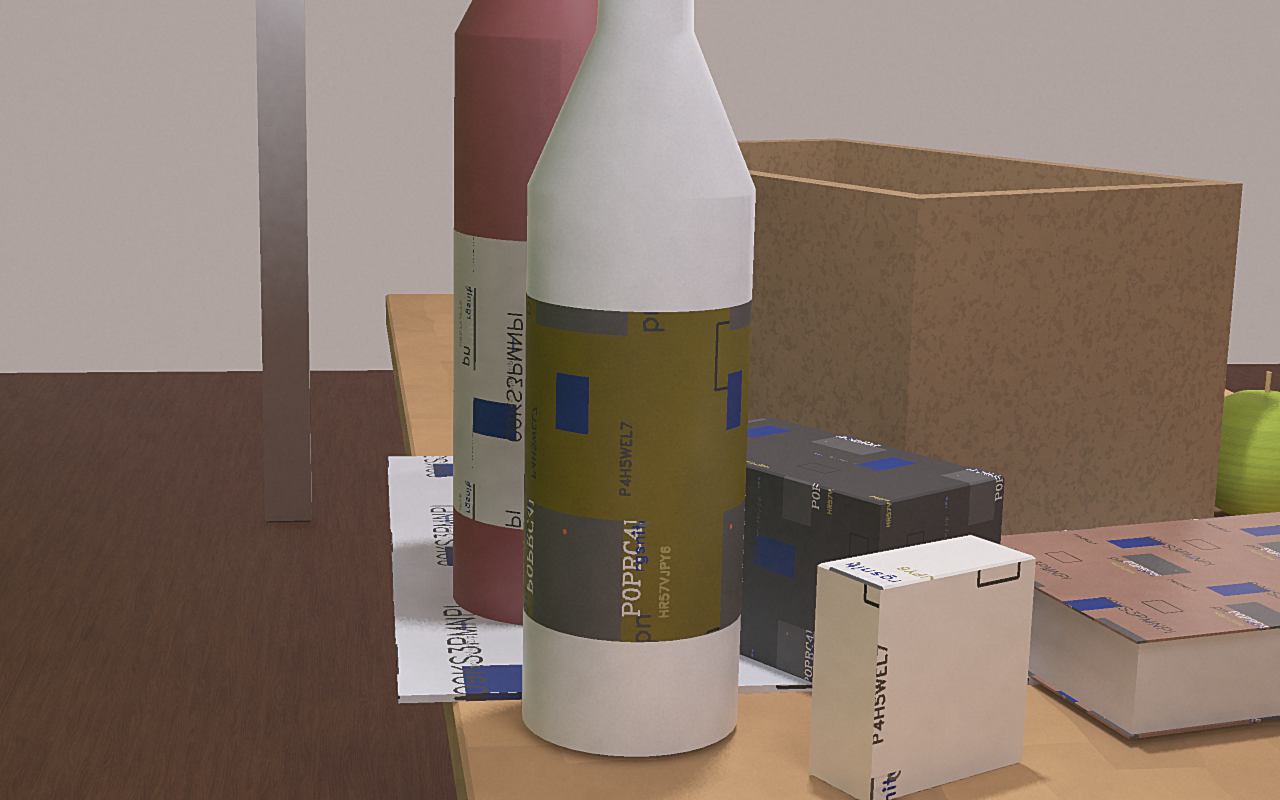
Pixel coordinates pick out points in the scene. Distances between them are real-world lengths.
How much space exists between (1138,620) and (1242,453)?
11.32 inches

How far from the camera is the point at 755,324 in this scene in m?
0.883

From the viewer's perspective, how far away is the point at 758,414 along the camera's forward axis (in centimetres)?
88.7

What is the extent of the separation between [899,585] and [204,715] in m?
2.315

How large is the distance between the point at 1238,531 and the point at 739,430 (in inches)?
10.76

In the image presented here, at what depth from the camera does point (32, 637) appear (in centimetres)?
307.3

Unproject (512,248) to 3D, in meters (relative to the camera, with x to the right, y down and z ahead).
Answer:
(-0.049, -0.059, 0.733)

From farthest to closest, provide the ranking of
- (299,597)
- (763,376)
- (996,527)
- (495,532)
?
1. (299,597)
2. (763,376)
3. (495,532)
4. (996,527)

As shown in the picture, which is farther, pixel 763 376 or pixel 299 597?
pixel 299 597

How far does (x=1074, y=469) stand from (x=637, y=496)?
1.038ft

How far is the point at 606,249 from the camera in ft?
1.964

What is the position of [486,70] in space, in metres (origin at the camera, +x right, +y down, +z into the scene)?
(-0.059, -0.126, 0.726)

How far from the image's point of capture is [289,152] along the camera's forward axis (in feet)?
11.912

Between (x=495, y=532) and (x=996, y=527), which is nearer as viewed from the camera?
(x=996, y=527)

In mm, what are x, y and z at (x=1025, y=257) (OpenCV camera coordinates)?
(167, -62, 819)

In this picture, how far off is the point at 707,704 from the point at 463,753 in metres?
0.084

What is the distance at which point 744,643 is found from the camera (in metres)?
0.730

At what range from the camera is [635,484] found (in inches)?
24.12

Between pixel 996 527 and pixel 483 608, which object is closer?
pixel 996 527

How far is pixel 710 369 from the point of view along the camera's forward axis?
61.3cm

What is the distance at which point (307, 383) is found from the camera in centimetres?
372.7

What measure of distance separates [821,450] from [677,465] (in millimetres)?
143

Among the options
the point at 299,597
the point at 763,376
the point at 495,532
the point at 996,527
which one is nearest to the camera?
the point at 996,527
